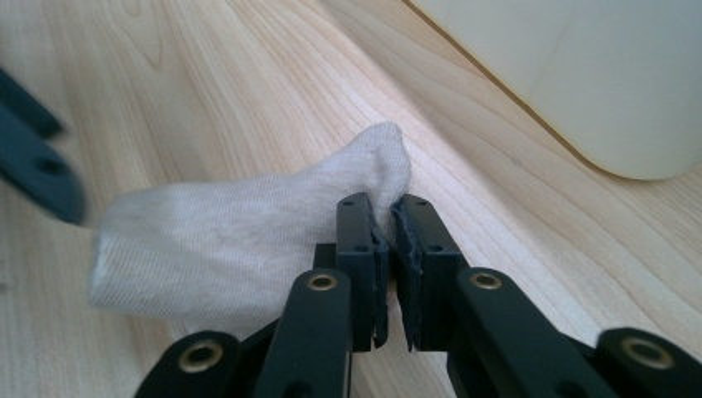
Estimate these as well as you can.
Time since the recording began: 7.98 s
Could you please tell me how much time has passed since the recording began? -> 7.98 s have passed since the recording began.
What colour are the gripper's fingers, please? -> Black
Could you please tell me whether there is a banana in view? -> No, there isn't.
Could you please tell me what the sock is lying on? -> The sock is lying on a light wood-grain surface.
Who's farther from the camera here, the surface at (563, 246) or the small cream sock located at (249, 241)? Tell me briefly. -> Looks like the surface at (563, 246).
